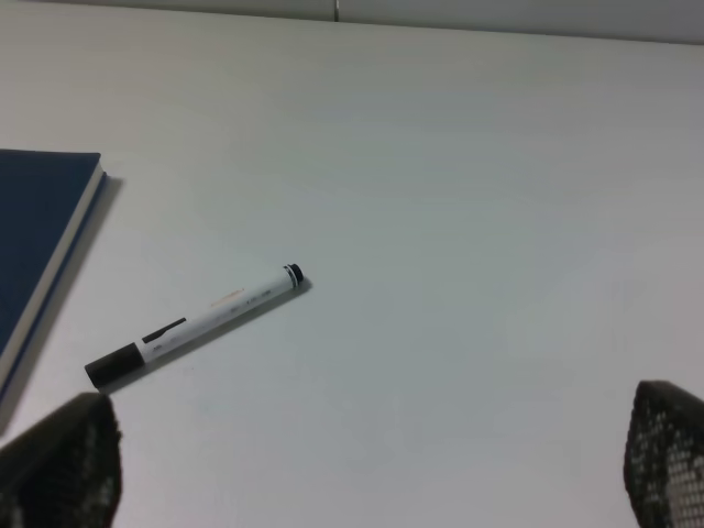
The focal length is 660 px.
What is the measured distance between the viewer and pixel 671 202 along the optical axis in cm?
49.7

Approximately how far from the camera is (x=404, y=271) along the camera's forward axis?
1.485 ft

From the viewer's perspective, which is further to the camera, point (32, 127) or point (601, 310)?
point (32, 127)

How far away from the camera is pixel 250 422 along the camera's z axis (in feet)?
1.248

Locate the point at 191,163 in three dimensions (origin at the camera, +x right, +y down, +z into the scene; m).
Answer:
(-0.125, -0.083, 0.526)

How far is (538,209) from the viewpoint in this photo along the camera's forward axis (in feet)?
1.614

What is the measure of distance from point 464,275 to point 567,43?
314mm

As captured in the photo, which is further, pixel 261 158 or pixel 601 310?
pixel 261 158

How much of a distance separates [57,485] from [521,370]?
1.116 feet

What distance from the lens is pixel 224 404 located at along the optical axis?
15.29 inches

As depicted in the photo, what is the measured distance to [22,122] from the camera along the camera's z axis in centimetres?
55.9

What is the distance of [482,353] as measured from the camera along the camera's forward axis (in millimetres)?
409

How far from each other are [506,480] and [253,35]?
48.0cm

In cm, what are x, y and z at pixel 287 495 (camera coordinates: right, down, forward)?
(-3.3, 12.0, 35.3)

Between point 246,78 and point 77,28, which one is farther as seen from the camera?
point 77,28

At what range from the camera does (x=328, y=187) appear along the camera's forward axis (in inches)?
19.98

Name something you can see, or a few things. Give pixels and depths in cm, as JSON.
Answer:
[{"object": "pen", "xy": [195, 326], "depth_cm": 41.2}]

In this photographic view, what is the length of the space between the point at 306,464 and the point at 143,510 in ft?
0.286
